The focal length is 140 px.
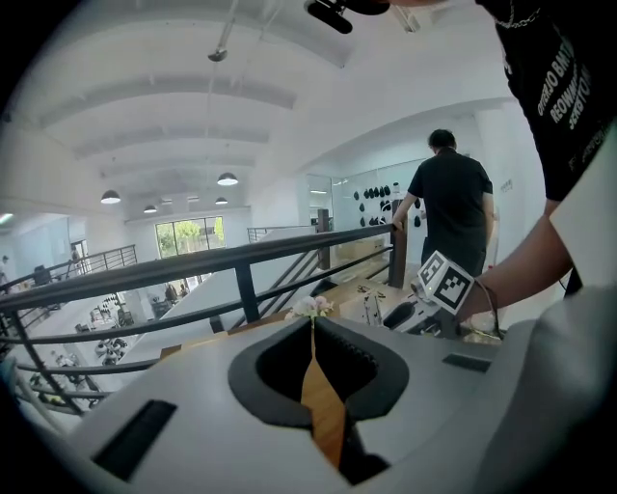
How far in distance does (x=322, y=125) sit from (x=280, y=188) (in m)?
2.192

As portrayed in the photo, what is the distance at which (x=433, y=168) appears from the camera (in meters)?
0.725

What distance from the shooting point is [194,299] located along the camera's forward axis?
1.542 metres

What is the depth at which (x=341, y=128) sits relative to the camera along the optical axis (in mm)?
1811

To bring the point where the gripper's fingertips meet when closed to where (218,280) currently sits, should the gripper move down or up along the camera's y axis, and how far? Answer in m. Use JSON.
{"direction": "down", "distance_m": 0.402}

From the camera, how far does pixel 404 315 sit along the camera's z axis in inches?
9.60

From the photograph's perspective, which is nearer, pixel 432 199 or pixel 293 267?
pixel 432 199

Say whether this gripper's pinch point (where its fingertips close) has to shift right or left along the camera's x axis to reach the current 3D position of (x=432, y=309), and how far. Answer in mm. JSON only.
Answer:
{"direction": "right", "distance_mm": 193}

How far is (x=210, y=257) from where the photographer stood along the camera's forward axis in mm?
462

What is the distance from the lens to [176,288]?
502.2 cm

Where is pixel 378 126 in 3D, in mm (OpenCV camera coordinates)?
(835, -1461, 1389)

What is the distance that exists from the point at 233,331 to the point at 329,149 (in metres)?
2.584

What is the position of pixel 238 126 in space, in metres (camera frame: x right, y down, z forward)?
(-1.891, -3.162, 2.984)

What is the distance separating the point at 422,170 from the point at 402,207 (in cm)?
39.7

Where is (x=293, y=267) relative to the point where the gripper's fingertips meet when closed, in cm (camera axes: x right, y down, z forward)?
(-28.2, 30.6, 227.2)

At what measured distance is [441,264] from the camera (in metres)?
0.180

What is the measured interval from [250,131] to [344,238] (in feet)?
14.631

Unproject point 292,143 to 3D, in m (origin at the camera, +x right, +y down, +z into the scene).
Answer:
(-0.392, -2.308, 2.855)

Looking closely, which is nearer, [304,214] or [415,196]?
[415,196]

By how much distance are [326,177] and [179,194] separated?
5525mm

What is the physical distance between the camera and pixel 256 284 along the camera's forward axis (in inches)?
80.46

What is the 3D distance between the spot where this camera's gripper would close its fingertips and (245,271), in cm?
52.2

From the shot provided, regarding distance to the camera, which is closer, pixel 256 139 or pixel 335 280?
pixel 335 280

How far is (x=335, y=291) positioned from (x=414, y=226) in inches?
127.95

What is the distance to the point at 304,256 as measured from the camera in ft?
8.129

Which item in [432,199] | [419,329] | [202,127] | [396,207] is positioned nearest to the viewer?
[419,329]

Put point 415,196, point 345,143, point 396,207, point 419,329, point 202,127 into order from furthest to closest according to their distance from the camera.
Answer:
point 202,127 → point 345,143 → point 396,207 → point 415,196 → point 419,329
